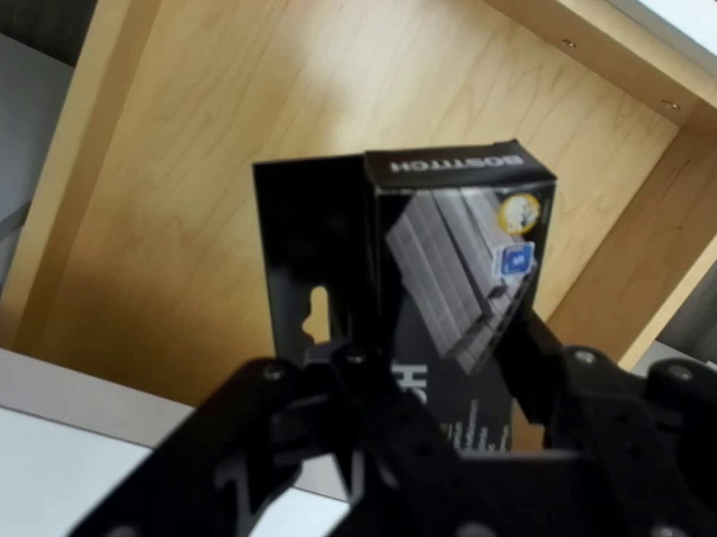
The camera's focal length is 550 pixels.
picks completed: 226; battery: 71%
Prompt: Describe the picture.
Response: A black robotic gripper holds a black Bostitch box with a hang-tab above an open, otherwise empty-looking wooden drawer.

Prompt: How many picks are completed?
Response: 226 picks

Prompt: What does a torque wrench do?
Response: It tightens a fastener to a chosen torque so that it isn't too loose or too tight.

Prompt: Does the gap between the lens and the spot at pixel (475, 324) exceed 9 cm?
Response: Yes.

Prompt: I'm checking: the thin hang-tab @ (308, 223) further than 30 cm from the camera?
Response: No.

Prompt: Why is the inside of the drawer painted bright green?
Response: It isn't green; the inside of the drawer is light brown wood.

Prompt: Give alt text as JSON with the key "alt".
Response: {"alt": "A dark gripper holding a black Bostitch package over an open wooden drawer"}

